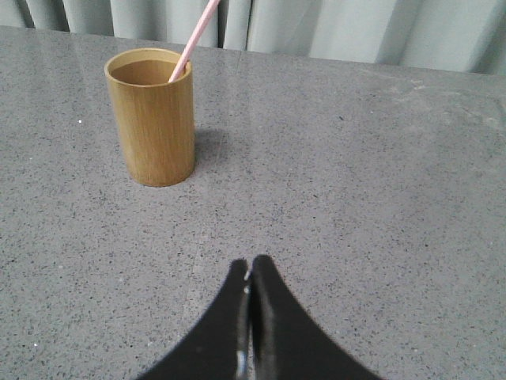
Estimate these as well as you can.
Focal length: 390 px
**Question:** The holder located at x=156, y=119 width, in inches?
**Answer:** 3 in.

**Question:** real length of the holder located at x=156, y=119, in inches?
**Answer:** 6 in.

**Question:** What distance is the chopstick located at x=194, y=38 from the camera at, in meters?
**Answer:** 0.38 m.

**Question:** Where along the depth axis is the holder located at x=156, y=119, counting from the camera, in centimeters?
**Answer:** 38 cm.

